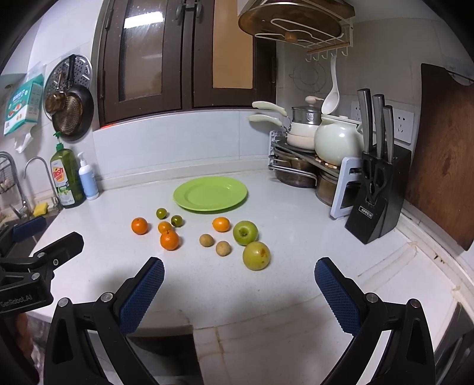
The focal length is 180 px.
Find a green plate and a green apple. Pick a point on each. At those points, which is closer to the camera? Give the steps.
Green plate: pixel (206, 193), depth ~ 56.3 cm
Green apple: pixel (246, 232), depth ~ 34.9 cm
Compare the depths: 34.9 < 56.3
Closer to the camera: green apple
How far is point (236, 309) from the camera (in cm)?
23.9
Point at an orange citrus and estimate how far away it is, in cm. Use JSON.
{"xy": [168, 240], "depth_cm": 33.3}
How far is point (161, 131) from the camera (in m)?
0.590
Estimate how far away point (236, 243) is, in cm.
37.2
